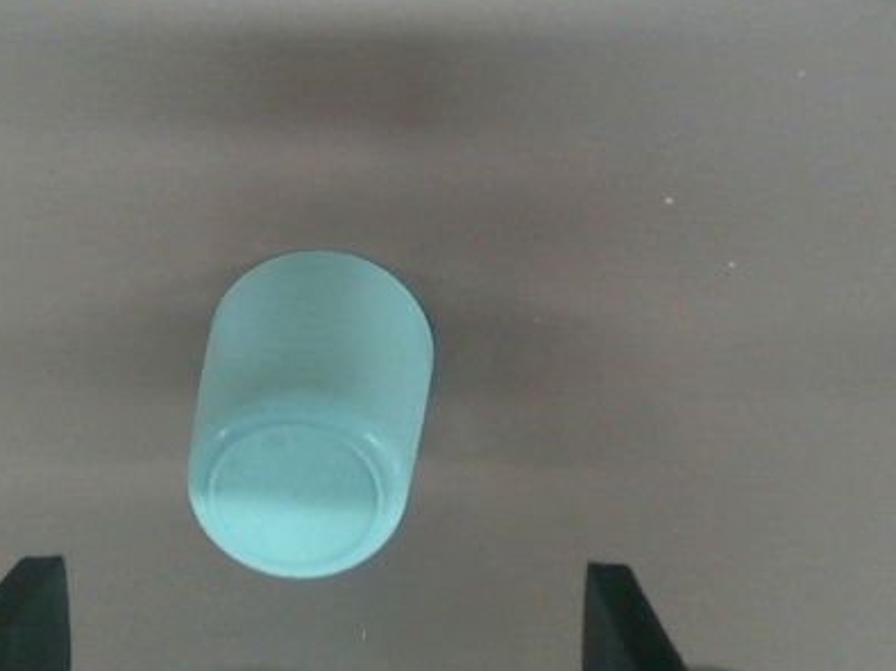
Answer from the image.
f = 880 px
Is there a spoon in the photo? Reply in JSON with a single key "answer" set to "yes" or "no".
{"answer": "no"}

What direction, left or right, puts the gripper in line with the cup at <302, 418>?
Left

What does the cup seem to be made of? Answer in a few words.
Smooth plastic, it seems

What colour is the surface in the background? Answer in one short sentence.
The surface is a brownish grey.

